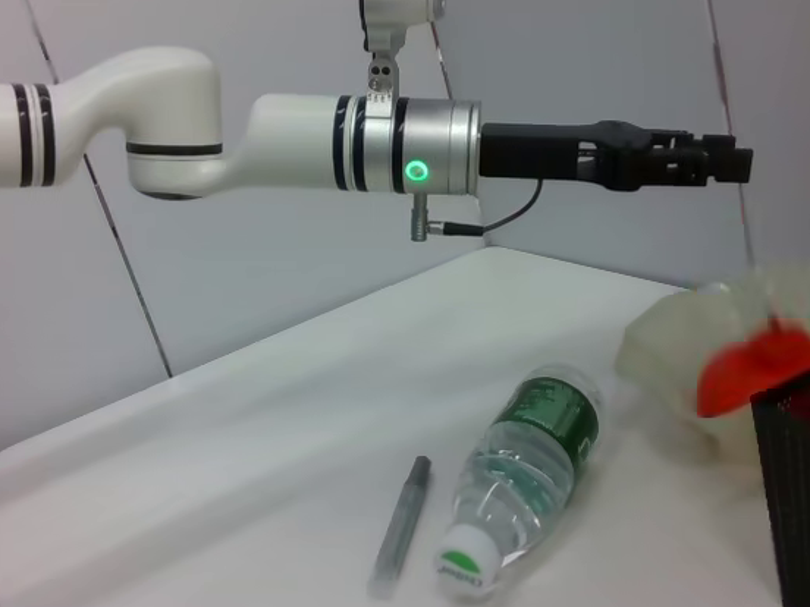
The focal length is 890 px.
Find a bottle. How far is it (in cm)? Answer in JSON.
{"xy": [524, 469], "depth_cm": 49.4}
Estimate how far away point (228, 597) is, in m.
0.535
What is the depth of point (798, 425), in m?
0.357
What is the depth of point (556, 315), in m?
0.809
